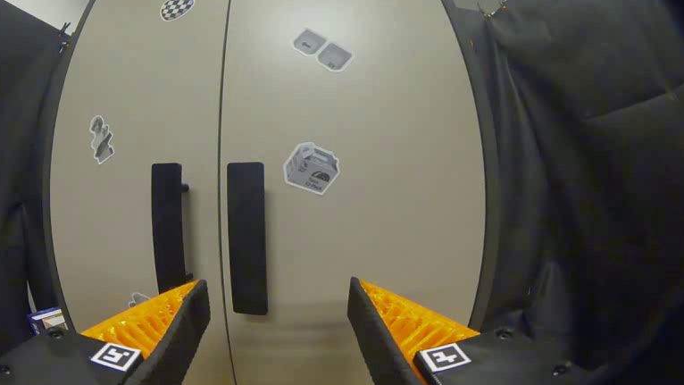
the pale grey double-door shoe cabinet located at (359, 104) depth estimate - 24.5 centimeters
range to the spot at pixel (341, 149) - 24.5 centimeters
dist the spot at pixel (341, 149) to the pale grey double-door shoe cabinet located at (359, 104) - 5.0 centimeters
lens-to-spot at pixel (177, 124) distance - 23.6 centimeters
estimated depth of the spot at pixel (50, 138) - 22.2 centimeters
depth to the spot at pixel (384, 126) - 24.6 centimeters
